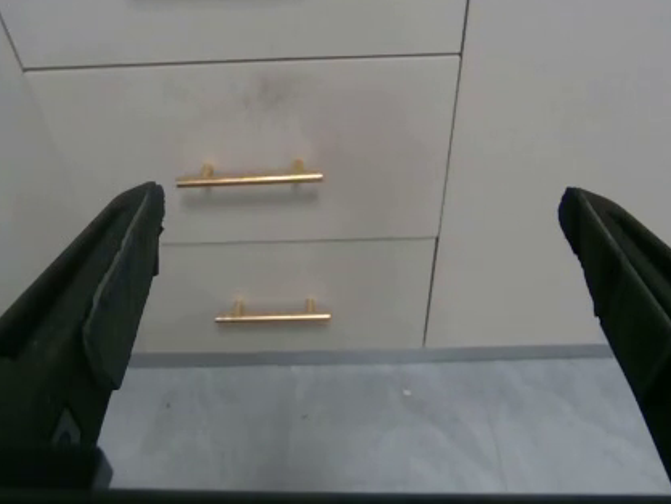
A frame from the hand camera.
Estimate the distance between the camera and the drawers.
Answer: 0.566 metres
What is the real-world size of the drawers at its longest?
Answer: 0.411 metres
